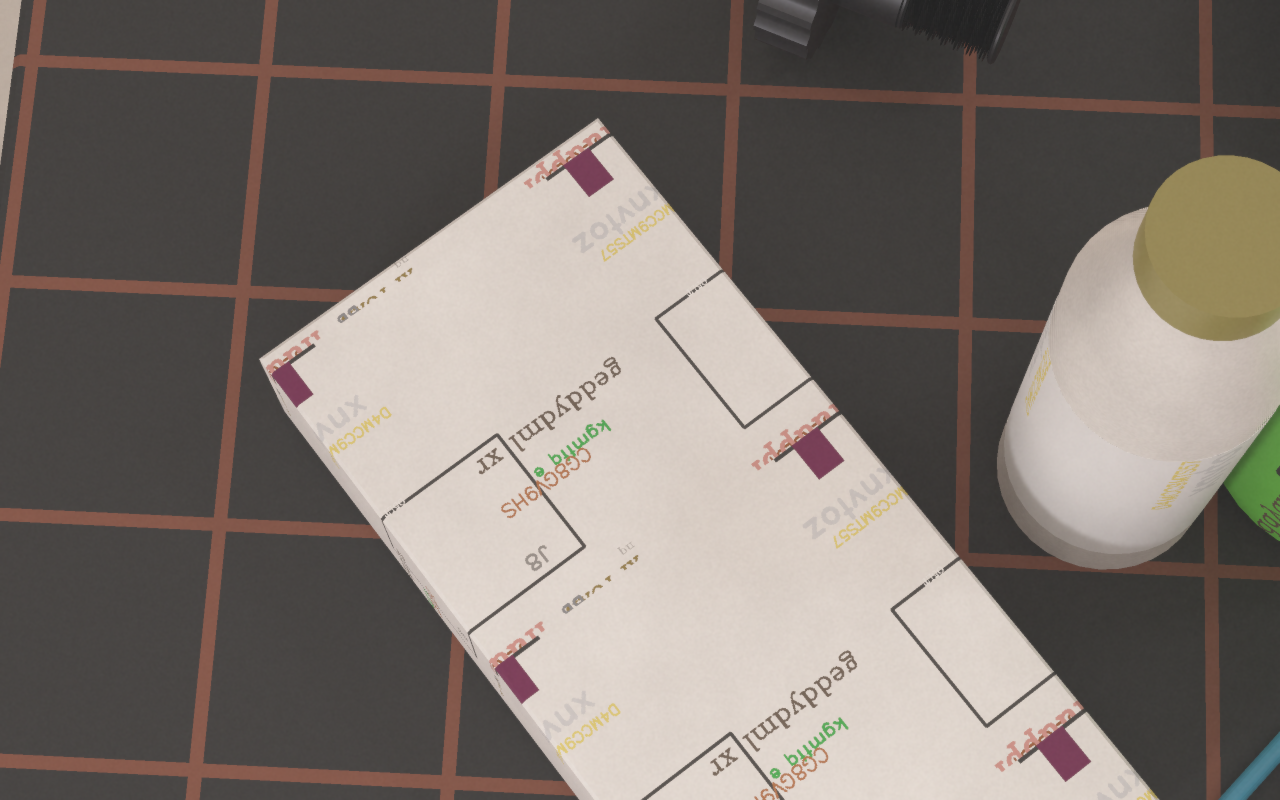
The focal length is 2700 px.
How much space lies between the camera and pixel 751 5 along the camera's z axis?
0.647m

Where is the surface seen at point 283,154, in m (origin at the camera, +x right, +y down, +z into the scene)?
(-0.084, -0.058, 0.637)

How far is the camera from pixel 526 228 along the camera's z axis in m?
0.587

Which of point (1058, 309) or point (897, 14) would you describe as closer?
point (1058, 309)

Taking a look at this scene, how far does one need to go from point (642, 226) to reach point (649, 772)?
11.9cm

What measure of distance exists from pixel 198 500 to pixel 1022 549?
0.612 ft

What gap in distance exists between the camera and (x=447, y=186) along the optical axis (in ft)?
2.081

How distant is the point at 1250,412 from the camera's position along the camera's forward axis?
502 millimetres

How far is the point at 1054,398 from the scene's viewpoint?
1.741 feet

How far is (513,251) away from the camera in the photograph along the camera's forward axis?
1.923 ft

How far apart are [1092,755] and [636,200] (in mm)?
153

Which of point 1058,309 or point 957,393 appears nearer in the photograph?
point 1058,309

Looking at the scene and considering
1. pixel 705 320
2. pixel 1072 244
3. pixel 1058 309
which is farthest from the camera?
pixel 1072 244

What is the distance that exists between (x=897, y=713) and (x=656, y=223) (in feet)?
0.389

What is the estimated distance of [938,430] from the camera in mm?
615

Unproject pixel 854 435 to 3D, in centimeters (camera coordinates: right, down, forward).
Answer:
(4.5, 0.8, 57.3)

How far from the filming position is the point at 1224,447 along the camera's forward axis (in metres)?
0.516

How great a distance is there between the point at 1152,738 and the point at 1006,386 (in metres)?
0.086

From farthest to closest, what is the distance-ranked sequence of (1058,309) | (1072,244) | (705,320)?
1. (1072,244)
2. (705,320)
3. (1058,309)

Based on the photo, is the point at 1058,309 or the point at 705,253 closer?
the point at 1058,309

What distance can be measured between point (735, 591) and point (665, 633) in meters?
0.017

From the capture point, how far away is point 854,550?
566 millimetres

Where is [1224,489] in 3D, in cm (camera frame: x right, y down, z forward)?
(13.2, 2.0, 61.0)
